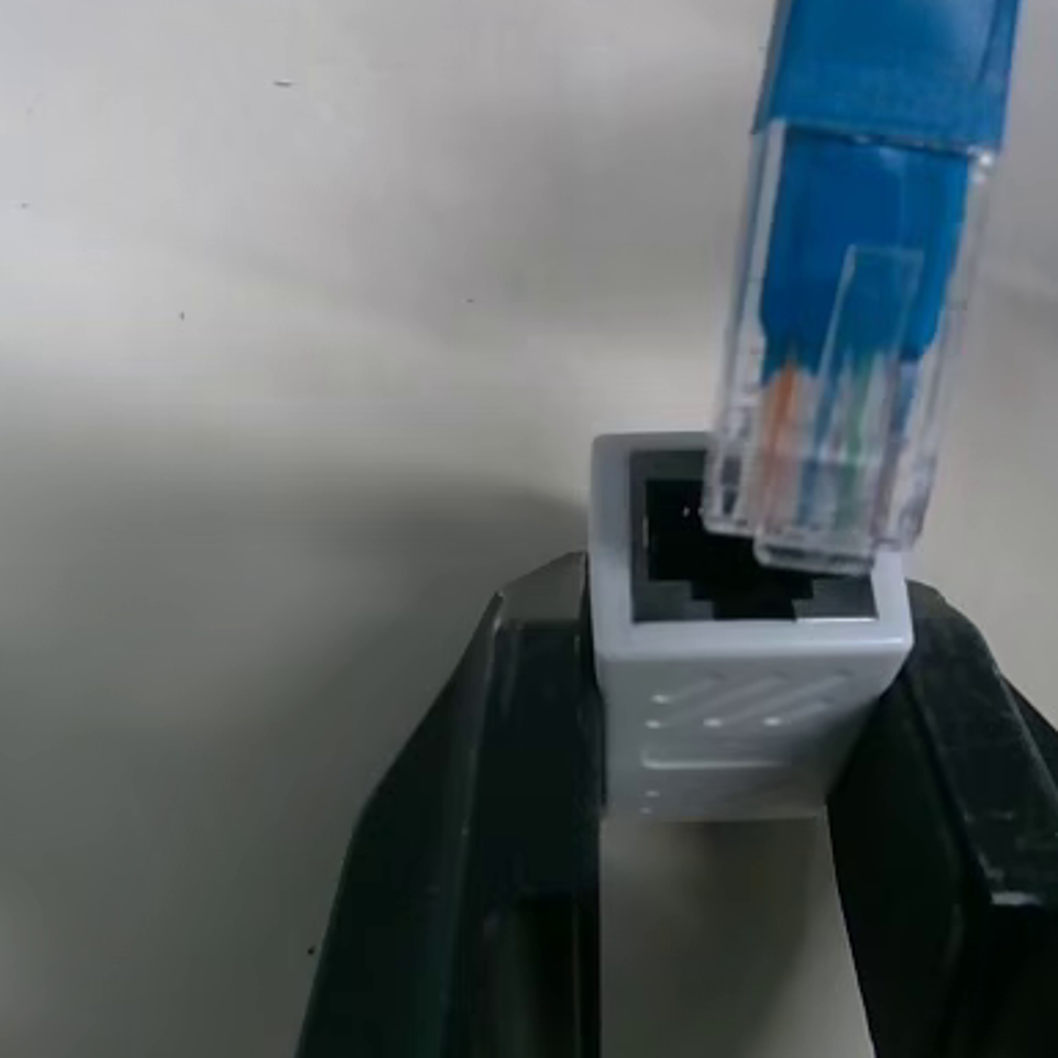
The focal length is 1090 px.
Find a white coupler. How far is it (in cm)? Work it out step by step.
Pixel: (746, 666)
Opposite edges: (592, 626), (910, 626)
Size in pixels = 910 - 592 = 318 px
True size ~ 2.1 cm
Depth = focal length * true size / size in pixels = 1090 * 2.1 / 318 = 7.2 cm
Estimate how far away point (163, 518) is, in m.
0.107
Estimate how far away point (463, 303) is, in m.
0.122
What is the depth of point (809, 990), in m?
0.091
